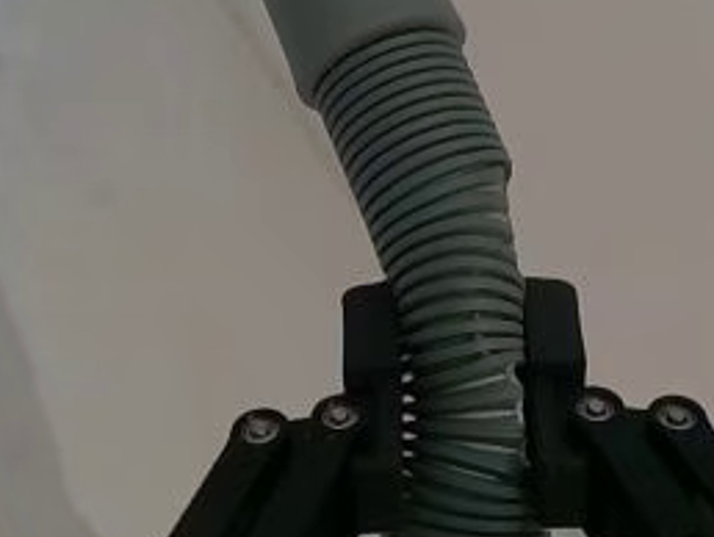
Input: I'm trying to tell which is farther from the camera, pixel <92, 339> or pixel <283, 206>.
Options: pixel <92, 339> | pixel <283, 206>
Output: pixel <283, 206>
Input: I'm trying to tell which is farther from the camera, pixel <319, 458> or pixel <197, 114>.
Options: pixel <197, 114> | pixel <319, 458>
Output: pixel <197, 114>
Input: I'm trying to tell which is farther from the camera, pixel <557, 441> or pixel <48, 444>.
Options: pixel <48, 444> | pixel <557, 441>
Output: pixel <48, 444>
